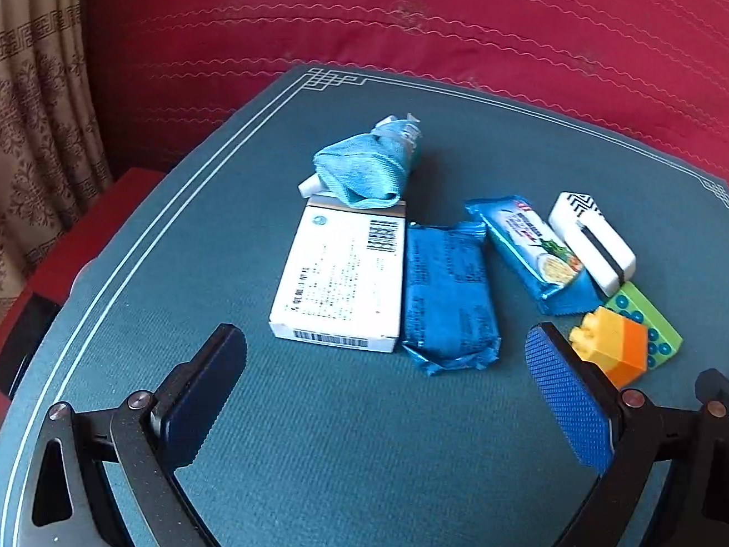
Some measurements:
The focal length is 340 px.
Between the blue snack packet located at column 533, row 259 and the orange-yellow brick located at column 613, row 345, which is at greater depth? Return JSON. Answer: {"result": "blue snack packet"}
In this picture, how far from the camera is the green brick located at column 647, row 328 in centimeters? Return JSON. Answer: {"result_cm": 15.7}
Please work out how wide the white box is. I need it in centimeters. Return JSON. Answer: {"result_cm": 6.5}
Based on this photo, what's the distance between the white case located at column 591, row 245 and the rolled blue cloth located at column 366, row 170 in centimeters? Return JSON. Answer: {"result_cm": 14.3}
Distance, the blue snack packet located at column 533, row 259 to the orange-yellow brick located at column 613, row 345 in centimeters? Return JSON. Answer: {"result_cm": 7.5}
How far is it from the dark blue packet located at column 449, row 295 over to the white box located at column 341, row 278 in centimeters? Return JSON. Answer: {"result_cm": 5.8}
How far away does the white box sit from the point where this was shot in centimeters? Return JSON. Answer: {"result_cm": 18.0}
